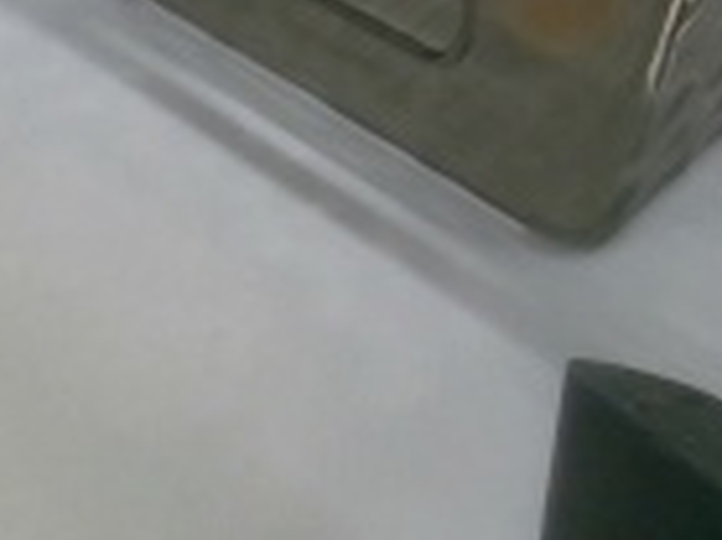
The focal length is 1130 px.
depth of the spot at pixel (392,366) 22.6 cm
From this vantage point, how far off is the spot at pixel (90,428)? 21.4 cm
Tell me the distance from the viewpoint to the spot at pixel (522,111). 22.6 cm
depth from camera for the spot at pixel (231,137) 26.6 cm
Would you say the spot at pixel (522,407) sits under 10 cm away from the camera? No
